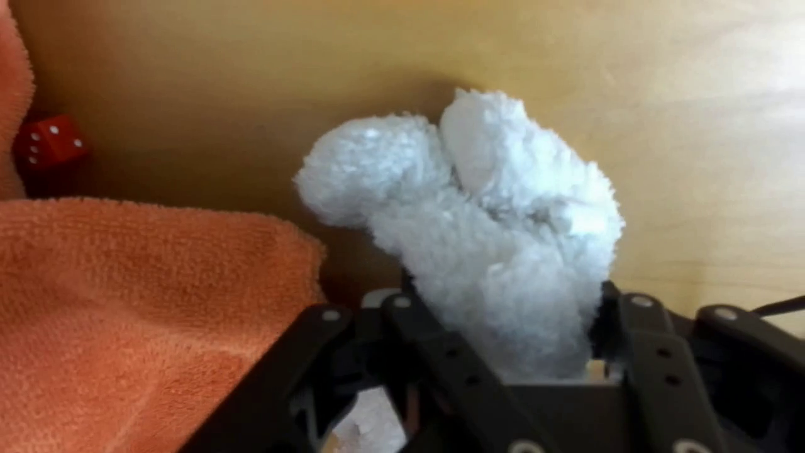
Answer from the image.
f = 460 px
camera to the white fluffy toy located at (466, 232) distance pls
[1] 3 inches
[2] 15 inches
[3] 5 inches
[4] 9 inches
[3] 5 inches
What's the biggest dimension of the white fluffy toy located at (466, 232)?
[1] 2 inches
[2] 4 inches
[2] 4 inches
Measure how far the red die located at (54, 141) and the white fluffy toy located at (466, 232) are from each other.
[1] 8 inches
[2] 6 inches
[2] 6 inches
Does the white fluffy toy located at (466, 232) measure less than 1.9 inches from side to side?
[1] No
[2] Yes
[1] No
How far away does the red die located at (54, 141) sit from the point where this was shot?
[1] 7 inches
[2] 11 inches
[1] 7 inches
